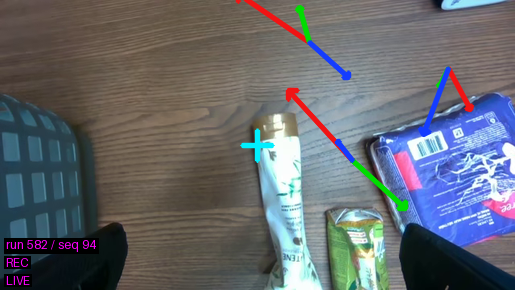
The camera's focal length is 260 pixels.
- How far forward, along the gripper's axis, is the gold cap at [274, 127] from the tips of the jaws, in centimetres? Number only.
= 17.7
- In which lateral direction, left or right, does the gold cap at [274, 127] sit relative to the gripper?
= right
